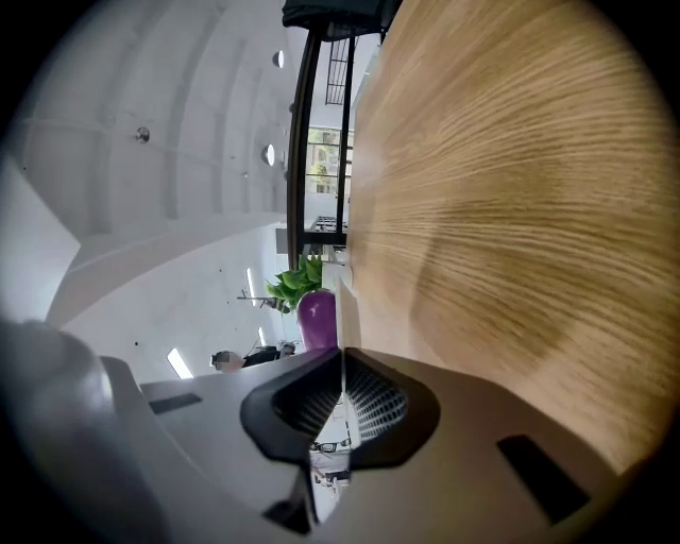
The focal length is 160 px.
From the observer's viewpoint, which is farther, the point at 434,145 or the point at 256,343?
the point at 256,343

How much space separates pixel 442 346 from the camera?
0.122 m

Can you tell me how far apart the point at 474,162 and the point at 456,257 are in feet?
0.240

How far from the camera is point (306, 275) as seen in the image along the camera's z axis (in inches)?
17.73

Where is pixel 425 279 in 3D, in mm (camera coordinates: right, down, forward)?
(84, 9, 152)

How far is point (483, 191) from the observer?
0.079 m

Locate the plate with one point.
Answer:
[342, 310]

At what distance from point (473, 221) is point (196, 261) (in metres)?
4.398

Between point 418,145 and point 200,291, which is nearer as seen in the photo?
point 418,145

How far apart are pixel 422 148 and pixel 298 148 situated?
0.624 metres

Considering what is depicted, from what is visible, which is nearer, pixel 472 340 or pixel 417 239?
pixel 472 340

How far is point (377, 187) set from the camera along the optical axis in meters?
0.284

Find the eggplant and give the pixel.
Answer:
(317,319)

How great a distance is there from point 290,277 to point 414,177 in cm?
37.0

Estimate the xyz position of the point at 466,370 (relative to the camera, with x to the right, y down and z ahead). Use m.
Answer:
(0.093, 0.074, 0.091)

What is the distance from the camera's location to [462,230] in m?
0.103

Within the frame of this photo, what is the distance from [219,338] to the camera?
11.918 ft

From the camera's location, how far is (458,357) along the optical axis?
0.102 m

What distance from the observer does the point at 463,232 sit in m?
0.102
